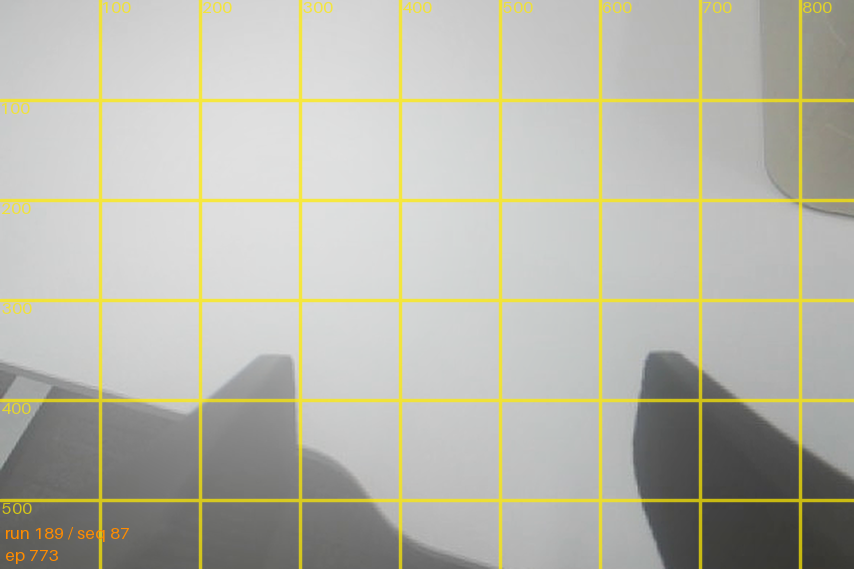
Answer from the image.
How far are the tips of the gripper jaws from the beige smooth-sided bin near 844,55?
26.3 centimetres

